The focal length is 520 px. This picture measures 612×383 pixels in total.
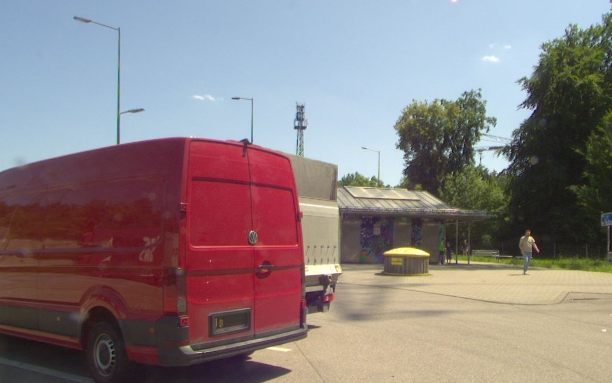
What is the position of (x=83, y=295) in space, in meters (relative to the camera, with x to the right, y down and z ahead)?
(-2.43, 1.10, 5.77)

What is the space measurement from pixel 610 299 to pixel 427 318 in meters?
6.64

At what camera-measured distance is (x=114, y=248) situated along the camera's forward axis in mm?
5496

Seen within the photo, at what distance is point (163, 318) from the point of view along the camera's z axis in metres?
4.89

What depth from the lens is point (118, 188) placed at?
564 cm

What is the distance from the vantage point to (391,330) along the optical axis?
8.78m

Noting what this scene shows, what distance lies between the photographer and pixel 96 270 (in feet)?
18.6

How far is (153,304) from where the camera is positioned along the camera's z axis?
502 cm

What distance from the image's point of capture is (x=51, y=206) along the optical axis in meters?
6.53

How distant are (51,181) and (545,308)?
33.6 feet

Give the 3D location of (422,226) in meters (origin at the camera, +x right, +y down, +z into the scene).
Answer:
(6.77, 1.95, 29.81)

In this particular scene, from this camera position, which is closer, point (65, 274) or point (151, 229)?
point (151, 229)

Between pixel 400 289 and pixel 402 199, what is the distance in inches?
581

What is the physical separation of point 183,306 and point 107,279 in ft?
3.64

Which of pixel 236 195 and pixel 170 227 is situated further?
pixel 236 195

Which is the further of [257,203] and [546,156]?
[546,156]

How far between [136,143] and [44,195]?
1.91 m

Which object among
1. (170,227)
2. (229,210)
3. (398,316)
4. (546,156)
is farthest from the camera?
(546,156)

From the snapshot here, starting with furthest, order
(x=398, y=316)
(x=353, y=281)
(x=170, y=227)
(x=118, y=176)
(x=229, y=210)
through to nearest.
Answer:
(x=353, y=281), (x=398, y=316), (x=118, y=176), (x=229, y=210), (x=170, y=227)

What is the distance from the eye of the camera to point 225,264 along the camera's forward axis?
5.23 metres

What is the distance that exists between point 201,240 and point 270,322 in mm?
1226

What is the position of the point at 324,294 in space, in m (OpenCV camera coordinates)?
(0.32, 1.74, 8.96)

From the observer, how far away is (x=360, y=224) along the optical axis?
1149 inches
